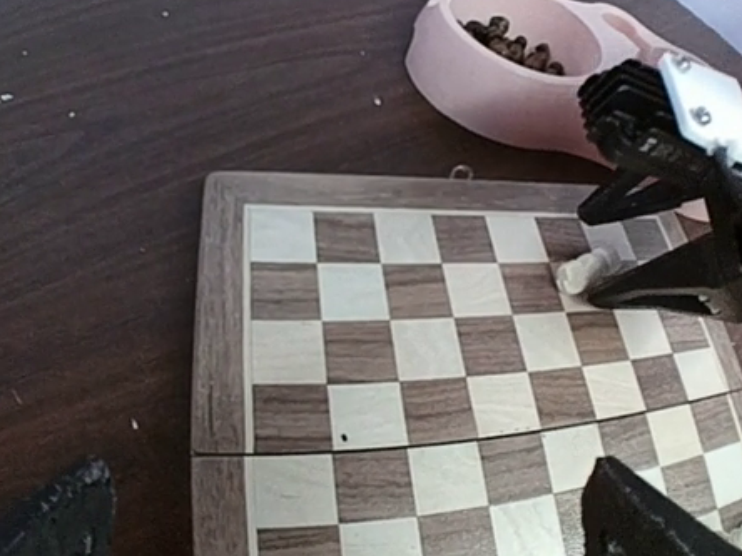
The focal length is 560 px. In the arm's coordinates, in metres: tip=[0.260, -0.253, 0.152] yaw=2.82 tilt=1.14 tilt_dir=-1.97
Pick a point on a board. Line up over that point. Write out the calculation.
Board: pixel (408, 404)
Where the gripper would land: (298, 550)
Error right in the picture ≈ 0.044 m
Error up in the picture ≈ 0.061 m
Picture right, in the arm's axes = (cos(yaw), sin(yaw)) = (cos(2.82), sin(2.82)) = (-0.949, 0.316)
Picture up, in the arm's axes = (-sin(yaw), cos(yaw)) = (-0.316, -0.949)
Move = error right · picture right + error up · picture up = 0.044 · (-0.949, 0.316) + 0.061 · (-0.316, -0.949) = (-0.061, -0.044) m
New position = tip + move = (0.260, -0.253) + (-0.061, -0.044) = (0.199, -0.297) m
Distance to move = √((-0.061)² + (-0.044)²) = 0.075 m
Lined up before the move (within 0.02 m)? 0.075 ≥ 0.02, so no
